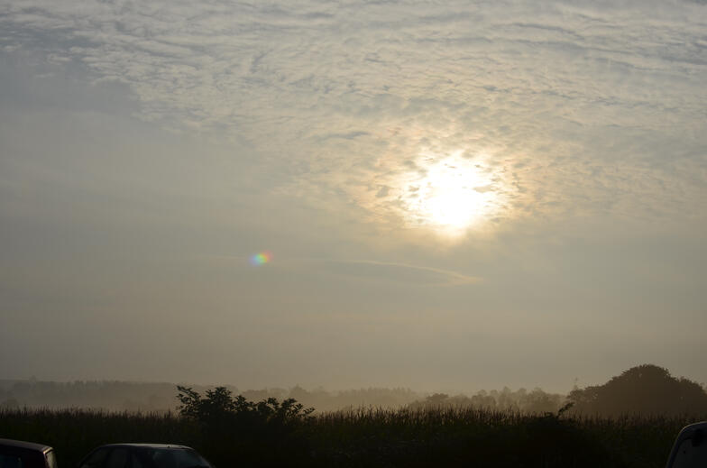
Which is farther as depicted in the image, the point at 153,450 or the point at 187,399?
the point at 187,399

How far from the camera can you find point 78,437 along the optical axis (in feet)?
93.7

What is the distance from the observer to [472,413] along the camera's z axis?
36250mm

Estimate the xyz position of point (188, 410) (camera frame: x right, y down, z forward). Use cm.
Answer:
(-645, 692, 2900)

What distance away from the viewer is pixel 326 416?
36875 mm

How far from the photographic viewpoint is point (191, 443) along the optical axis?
27516 millimetres

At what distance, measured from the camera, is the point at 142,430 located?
1257 inches

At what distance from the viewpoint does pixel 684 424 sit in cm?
3612

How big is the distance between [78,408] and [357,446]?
21427mm

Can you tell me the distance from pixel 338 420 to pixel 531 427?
11090mm

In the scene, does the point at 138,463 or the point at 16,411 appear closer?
the point at 138,463

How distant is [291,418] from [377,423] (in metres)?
7.41

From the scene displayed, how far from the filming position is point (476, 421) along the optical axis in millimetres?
33812

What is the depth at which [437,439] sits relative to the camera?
92.9 ft

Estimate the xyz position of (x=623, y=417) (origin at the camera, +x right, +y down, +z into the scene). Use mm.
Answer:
(13871, 9448, 38031)

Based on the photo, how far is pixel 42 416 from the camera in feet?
121

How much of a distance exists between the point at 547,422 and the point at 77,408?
27493 mm

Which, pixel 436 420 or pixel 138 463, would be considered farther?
pixel 436 420

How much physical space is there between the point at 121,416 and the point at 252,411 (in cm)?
1425

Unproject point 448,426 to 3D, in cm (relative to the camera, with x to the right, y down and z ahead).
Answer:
(418, 847, 3250)

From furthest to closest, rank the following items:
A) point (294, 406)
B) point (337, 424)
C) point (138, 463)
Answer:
1. point (337, 424)
2. point (294, 406)
3. point (138, 463)

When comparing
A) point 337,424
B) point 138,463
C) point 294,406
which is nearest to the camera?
point 138,463

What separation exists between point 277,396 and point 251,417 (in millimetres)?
4007
